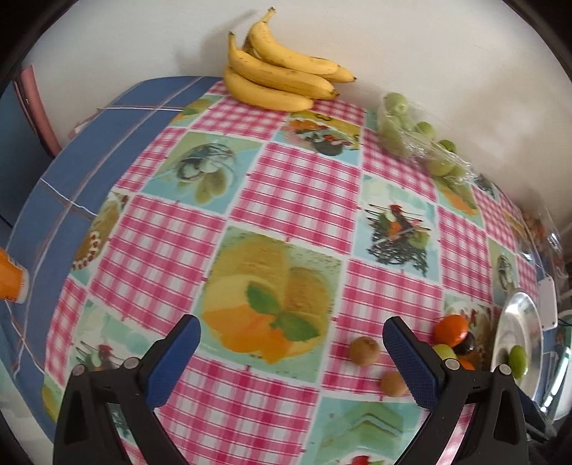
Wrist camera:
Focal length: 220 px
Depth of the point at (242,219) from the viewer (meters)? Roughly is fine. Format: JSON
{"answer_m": 0.21}

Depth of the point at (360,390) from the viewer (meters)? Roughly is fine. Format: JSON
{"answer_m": 0.16}

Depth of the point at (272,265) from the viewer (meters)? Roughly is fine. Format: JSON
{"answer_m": 0.20}

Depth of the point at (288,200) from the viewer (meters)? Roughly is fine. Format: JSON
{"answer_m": 0.23}

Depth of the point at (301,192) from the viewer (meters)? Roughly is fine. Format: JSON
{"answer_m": 0.23}

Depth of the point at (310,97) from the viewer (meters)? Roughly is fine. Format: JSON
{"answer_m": 0.28}

